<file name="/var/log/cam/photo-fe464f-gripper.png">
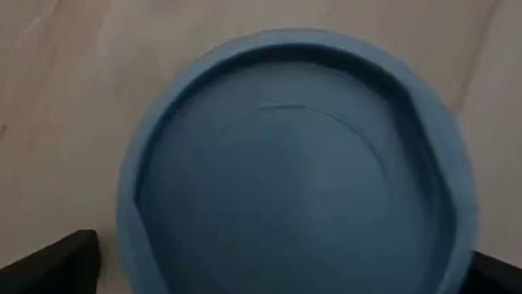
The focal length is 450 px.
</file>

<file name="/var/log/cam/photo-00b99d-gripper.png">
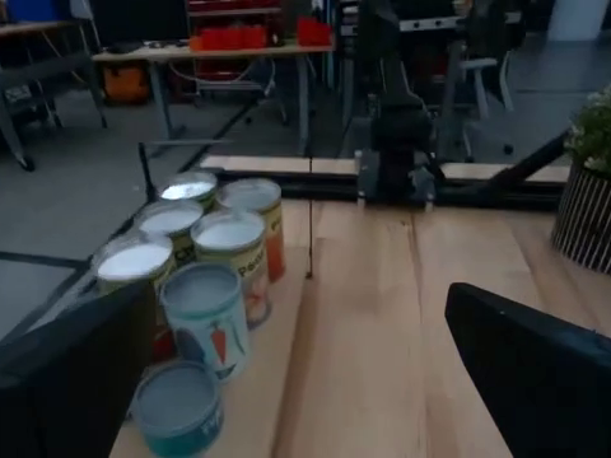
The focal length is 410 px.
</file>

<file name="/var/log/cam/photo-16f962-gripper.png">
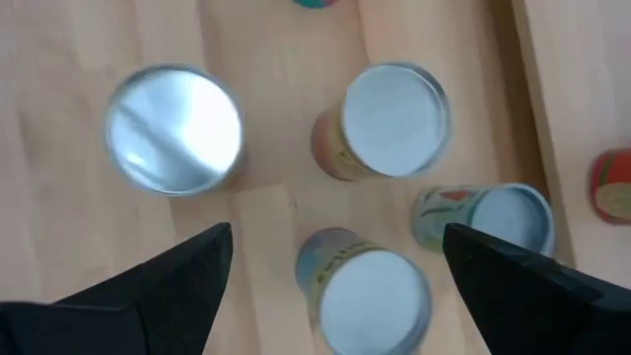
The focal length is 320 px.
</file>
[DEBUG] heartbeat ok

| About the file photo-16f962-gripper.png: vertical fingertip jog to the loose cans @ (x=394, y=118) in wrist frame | up: 25 mm |
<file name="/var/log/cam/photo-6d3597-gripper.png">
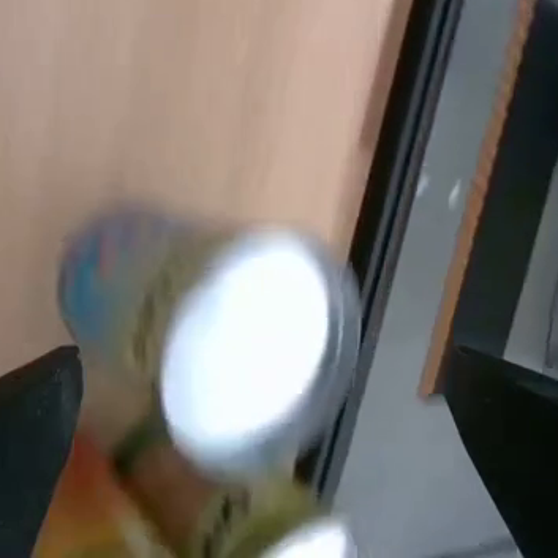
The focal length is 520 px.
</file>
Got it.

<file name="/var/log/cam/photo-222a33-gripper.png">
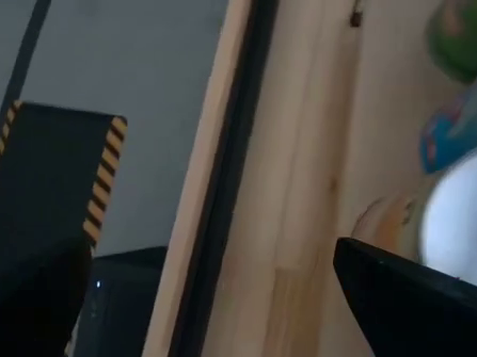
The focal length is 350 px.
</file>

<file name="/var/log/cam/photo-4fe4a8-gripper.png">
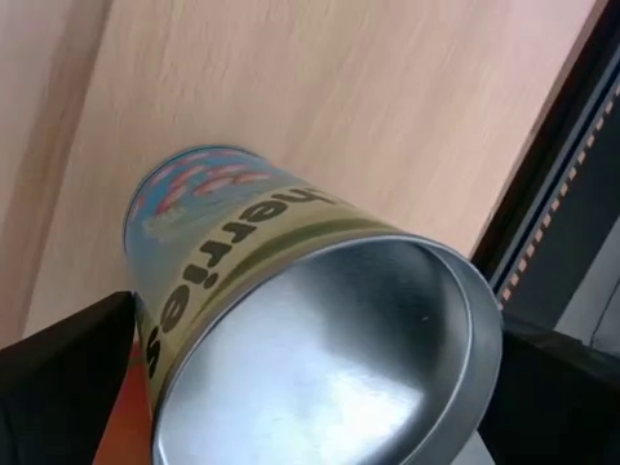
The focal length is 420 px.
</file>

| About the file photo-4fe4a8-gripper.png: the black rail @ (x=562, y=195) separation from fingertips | 252 mm |
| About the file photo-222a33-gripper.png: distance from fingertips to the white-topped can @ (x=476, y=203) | 75 mm |
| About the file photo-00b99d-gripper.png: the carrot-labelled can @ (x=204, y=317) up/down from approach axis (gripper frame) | down: 109 mm |
